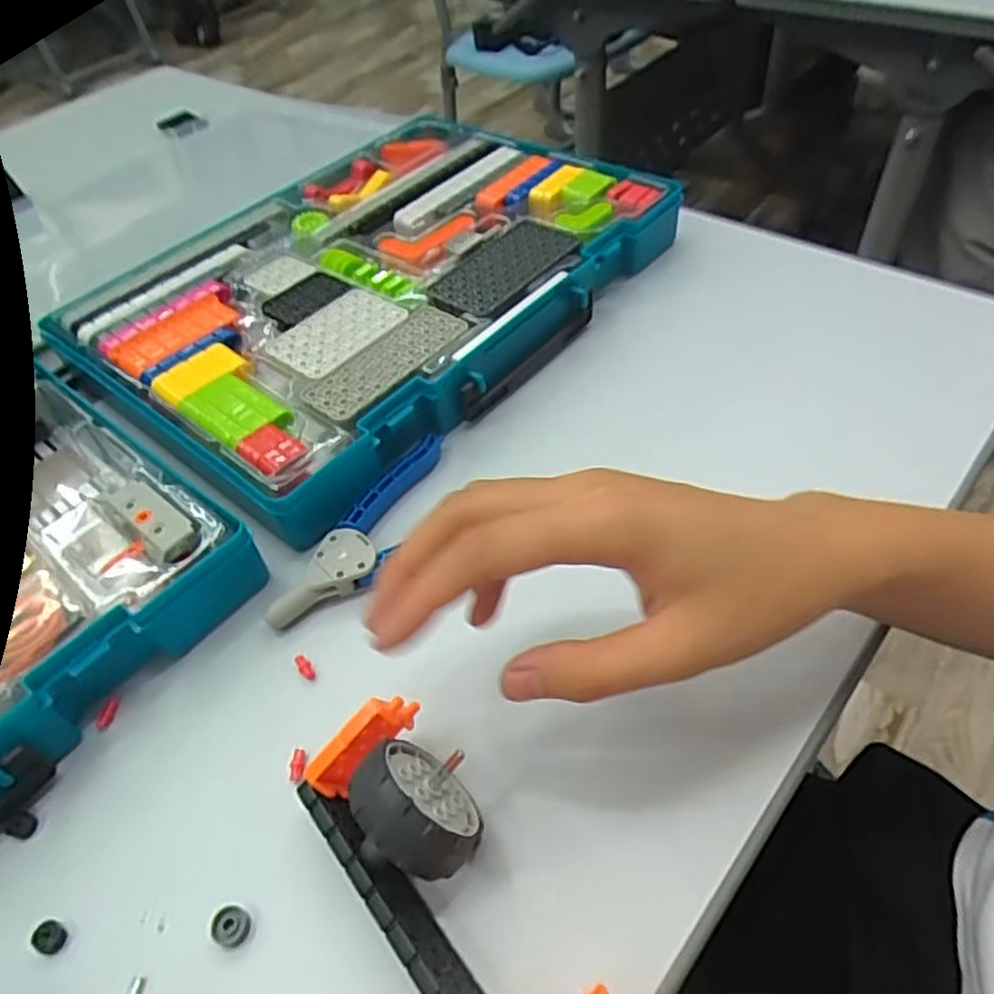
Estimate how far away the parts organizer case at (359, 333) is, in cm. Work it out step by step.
Opposite edges: (229, 501), (656, 176)
Actual size ~ 35.3 cm
Apparent size = sqrt((656 - 229)**2 + (501 - 176)**2) = 537 px
Focal length ~ 720 px
Depth = focal length * actual size / apparent size = 720 * 35.3 / 537 = 47.3 cm
